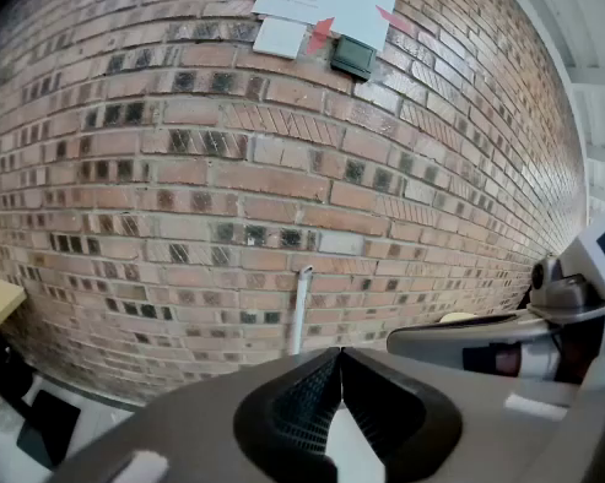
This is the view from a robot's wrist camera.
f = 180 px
- sensor-to-spot at pixel (351, 224) distance: 45.2 cm.
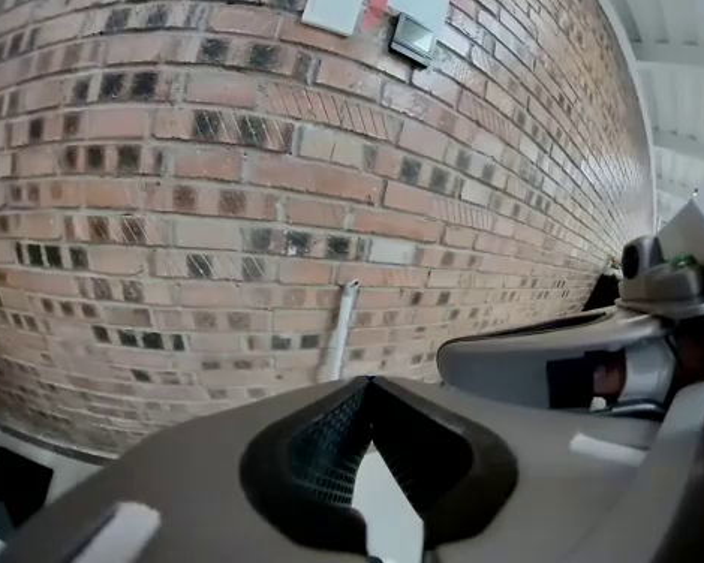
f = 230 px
- sensor-to-spot at pixel (460, 265) distance: 59.6 cm.
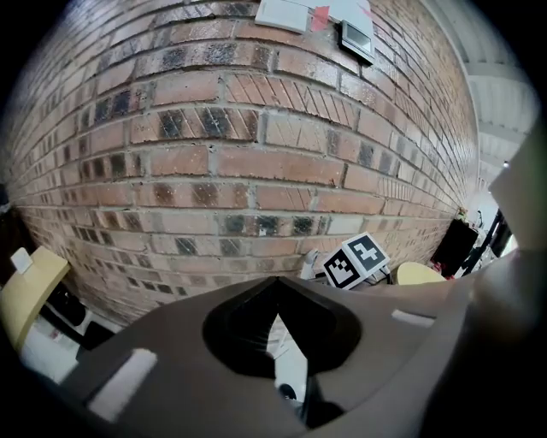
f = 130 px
- sensor-to-spot at pixel (198, 235) distance: 24.6 cm.
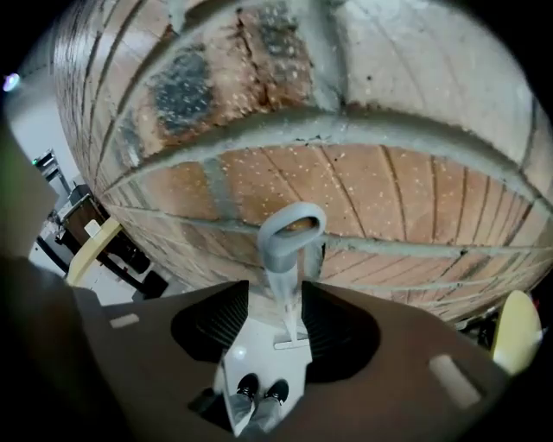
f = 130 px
- sensor-to-spot at pixel (316, 255) distance: 8.8 cm.
